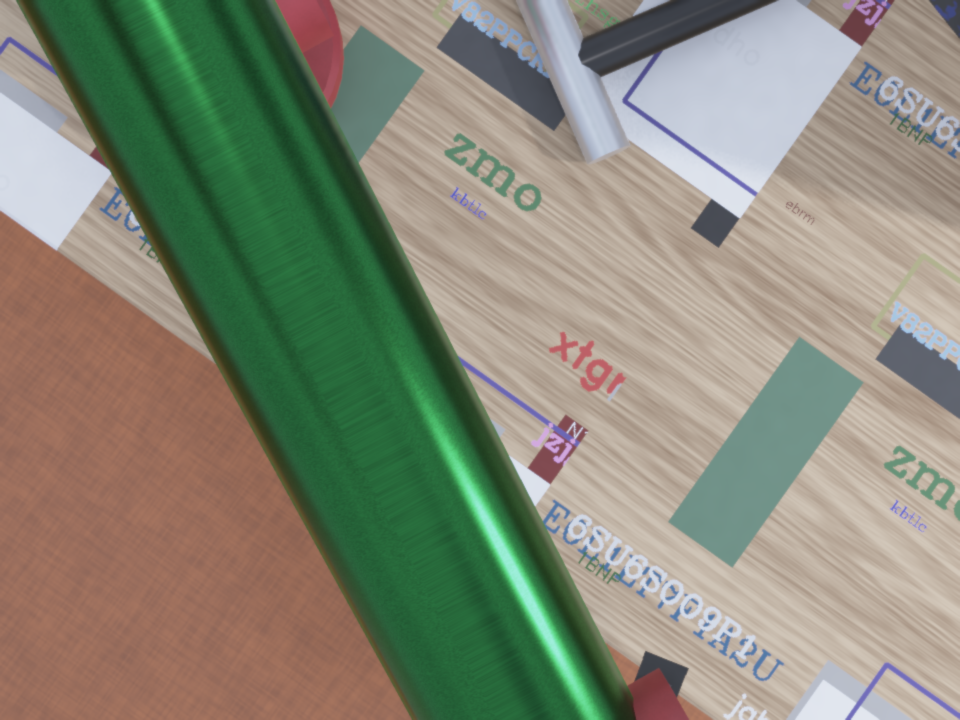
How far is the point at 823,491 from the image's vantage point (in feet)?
4.028

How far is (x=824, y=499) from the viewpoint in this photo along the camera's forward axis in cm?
122.8

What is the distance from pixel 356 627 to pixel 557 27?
0.985 metres

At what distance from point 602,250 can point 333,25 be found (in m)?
0.200

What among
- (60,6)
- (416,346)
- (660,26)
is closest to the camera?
(60,6)

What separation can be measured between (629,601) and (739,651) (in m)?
0.069

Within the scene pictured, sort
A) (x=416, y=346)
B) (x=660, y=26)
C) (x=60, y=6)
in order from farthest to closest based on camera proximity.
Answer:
1. (x=660, y=26)
2. (x=416, y=346)
3. (x=60, y=6)

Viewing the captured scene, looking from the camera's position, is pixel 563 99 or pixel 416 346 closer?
pixel 416 346

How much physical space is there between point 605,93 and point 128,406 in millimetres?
977

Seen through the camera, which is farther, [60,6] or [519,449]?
[519,449]

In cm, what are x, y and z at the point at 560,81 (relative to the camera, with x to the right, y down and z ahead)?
(4.6, -15.8, 121.1)

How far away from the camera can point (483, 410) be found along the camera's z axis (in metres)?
0.769

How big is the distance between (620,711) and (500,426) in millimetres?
453

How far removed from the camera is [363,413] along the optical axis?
0.727m

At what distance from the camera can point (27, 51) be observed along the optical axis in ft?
4.051

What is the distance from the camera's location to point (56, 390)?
2077mm

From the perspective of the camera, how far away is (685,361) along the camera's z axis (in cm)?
123.0

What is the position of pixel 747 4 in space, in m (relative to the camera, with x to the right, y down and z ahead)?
(0.152, -0.202, 1.212)

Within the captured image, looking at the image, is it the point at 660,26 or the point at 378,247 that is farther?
the point at 660,26

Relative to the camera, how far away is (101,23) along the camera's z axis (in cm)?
68.7

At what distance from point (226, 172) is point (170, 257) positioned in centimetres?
4.1

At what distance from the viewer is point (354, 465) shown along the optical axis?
2.403 feet

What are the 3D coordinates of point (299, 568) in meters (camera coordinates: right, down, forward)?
(-0.175, 0.202, 2.072)
